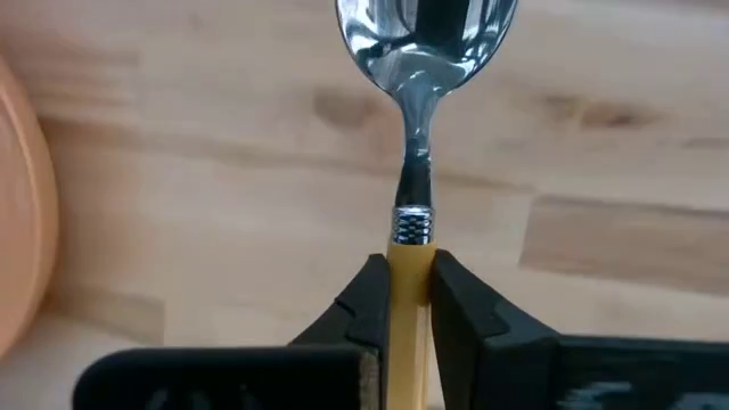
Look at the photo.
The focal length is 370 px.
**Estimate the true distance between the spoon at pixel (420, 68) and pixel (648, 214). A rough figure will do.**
about 6 in

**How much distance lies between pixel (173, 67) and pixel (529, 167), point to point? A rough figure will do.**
about 7 in

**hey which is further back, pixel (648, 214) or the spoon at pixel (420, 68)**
pixel (648, 214)

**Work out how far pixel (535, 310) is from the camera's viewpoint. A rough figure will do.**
about 8 in

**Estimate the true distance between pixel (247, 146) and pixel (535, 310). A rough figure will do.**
about 7 in

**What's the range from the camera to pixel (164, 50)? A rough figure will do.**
about 7 in

